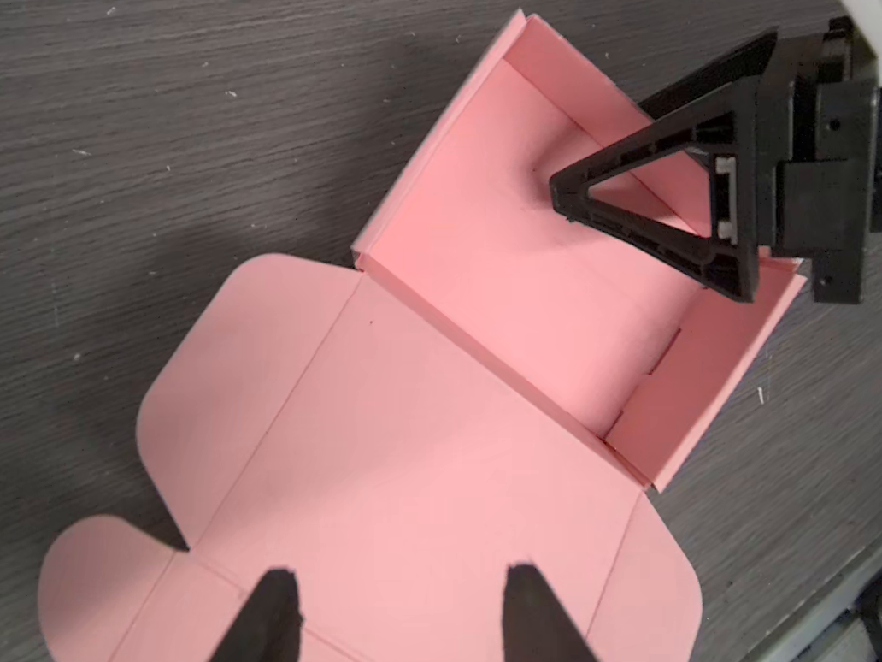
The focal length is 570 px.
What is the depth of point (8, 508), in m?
0.184
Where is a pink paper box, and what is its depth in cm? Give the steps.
Location: (417, 421)
Endpoints: (216, 297), (700, 598)
Size in the image = √((700 - 216)² + (598 - 297)²) = 570 px
Physical size ≈ 20.7 cm
Depth = focal length × physical size / size in the image = 570 × 20.7 / 570 = 20.7 cm
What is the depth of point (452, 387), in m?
0.200
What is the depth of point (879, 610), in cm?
30.2
